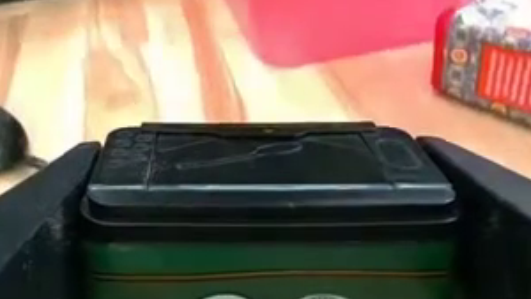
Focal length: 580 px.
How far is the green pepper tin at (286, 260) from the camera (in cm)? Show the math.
True size ≈ 5.2 cm
Endpoints: (85, 260), (450, 260)
Size in pixels = 450 − 85 = 365 px
Depth = focal length × true size ÷ size in pixels = 580 × 5.2 ÷ 365 = 8.3 cm
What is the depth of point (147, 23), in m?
0.407
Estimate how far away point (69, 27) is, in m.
0.414
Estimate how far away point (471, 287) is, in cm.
8.9
